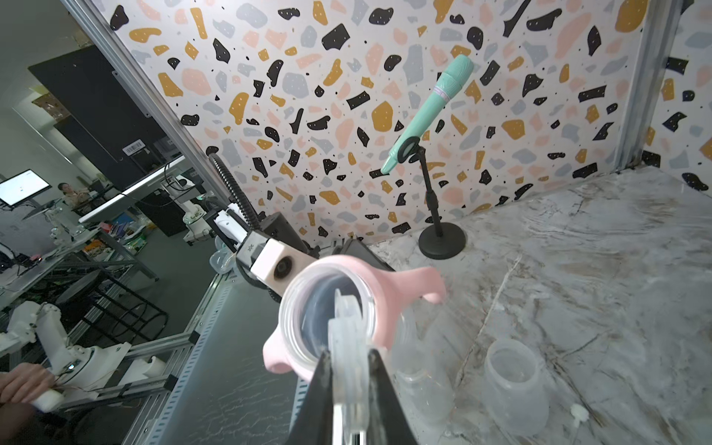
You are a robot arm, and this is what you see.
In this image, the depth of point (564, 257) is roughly 49.9cm.
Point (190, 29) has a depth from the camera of 52.2cm.
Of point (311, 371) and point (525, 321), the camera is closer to point (311, 371).
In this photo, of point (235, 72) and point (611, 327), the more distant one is point (235, 72).
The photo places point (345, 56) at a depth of 54.8cm.
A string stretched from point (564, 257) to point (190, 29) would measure 88.4cm.
